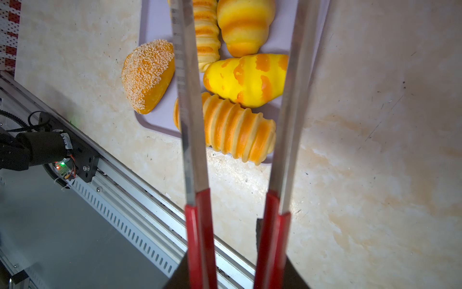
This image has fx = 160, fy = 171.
I'd like the real length of the yellow bun at 148,69, please. Tell me briefly.
Estimated 3.9 inches.
What's the range from the camera to the yellow bun at 148,69? Answer in a sentence.
I'd say 8.6 inches.
In terms of distance to the camera, which is greater: the lilac tray at 156,25 or the short ridged loaf at 239,134? Tell me briefly.
the lilac tray
